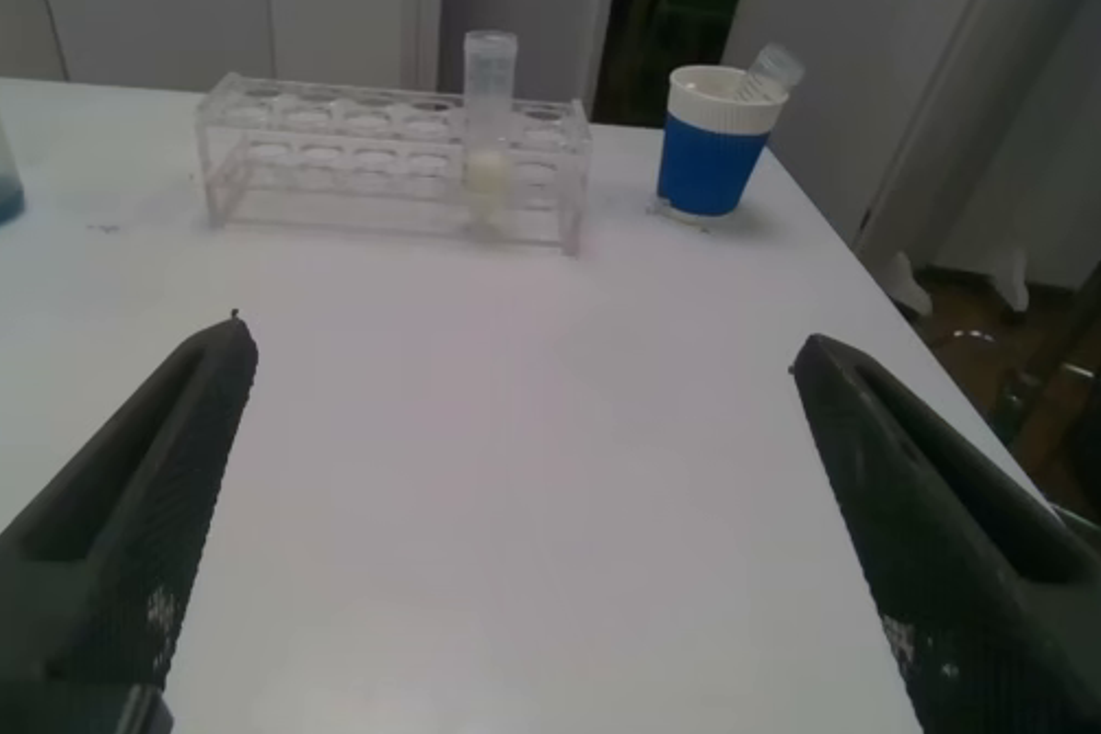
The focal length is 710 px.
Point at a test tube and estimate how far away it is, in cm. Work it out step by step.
Pixel: (493, 47)
Endpoints: (490, 31), (490, 222)
Apparent span = 222 - 31 = 191 px
Actual span ~ 11.2 cm
Distance from the camera = focal length * actual span / apparent span = 710 * 11.2 / 191 = 41.6 cm
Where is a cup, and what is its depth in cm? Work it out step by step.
Pixel: (721, 123)
Endpoints: (713, 214), (731, 69)
Apparent span = sqrt((731 - 713)**2 + (214 - 69)**2) = 146 px
Actual span ~ 10.1 cm
Distance from the camera = focal length * actual span / apparent span = 710 * 10.1 / 146 = 49.1 cm
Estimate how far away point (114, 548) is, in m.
0.076
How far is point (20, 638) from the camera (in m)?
0.066
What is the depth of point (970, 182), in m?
1.678
